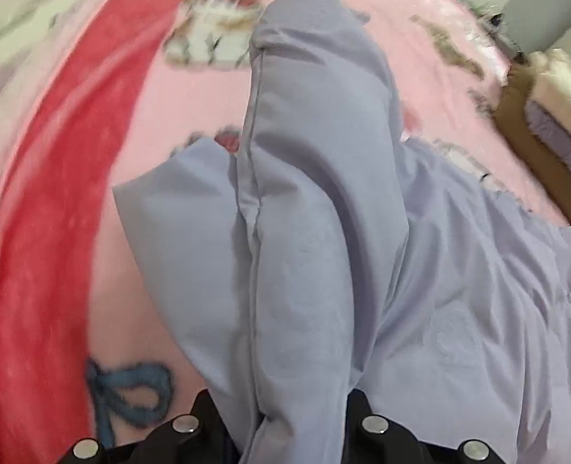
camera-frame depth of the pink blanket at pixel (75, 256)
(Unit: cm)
20.6 cm
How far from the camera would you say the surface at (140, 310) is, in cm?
20.6 cm
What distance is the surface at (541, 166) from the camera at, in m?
0.514 m
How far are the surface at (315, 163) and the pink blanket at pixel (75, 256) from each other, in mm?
197 mm
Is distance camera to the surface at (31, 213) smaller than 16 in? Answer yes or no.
yes
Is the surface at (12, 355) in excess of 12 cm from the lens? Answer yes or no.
yes
